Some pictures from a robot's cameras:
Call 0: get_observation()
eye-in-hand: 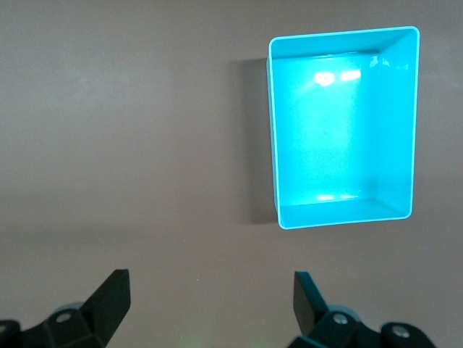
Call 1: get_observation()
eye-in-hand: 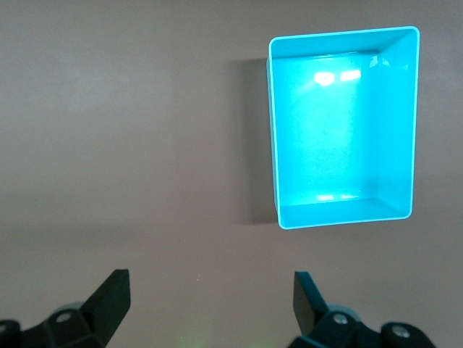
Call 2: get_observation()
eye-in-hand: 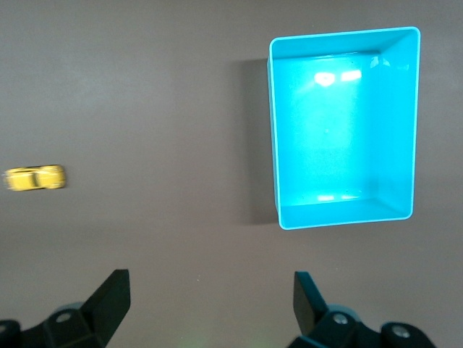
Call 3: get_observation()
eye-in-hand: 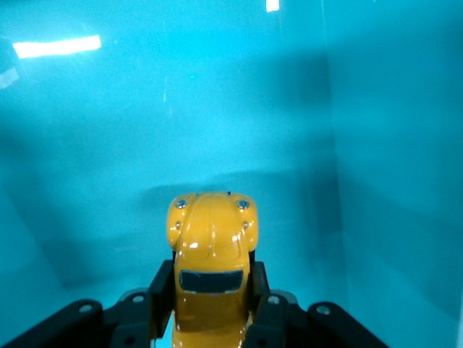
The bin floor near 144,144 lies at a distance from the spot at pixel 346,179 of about 13.5 cm.
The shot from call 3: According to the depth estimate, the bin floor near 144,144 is 17.7 cm from the camera.
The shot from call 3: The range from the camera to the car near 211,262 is 13.2 cm.
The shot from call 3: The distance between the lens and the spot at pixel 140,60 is 15.9 cm.
